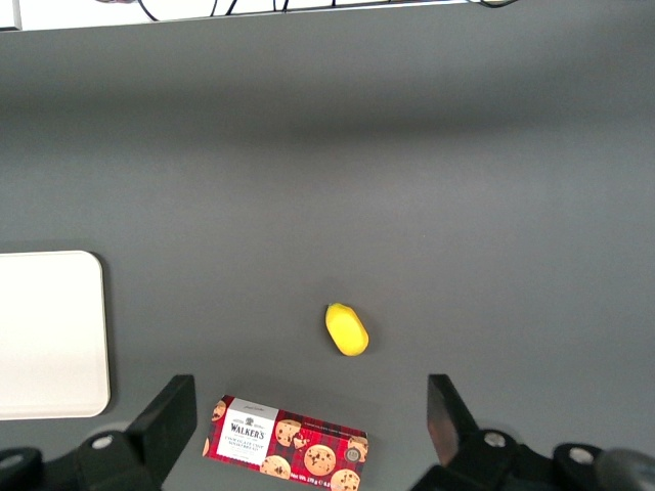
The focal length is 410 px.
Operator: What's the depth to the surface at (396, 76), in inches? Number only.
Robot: 23.3
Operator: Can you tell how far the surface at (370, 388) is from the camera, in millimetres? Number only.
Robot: 604
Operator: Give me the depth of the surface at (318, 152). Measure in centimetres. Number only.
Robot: 60.0
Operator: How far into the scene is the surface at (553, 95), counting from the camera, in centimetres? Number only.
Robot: 58.2
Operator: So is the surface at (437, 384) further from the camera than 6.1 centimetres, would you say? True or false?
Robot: True
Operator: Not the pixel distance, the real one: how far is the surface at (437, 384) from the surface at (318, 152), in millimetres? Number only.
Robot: 504
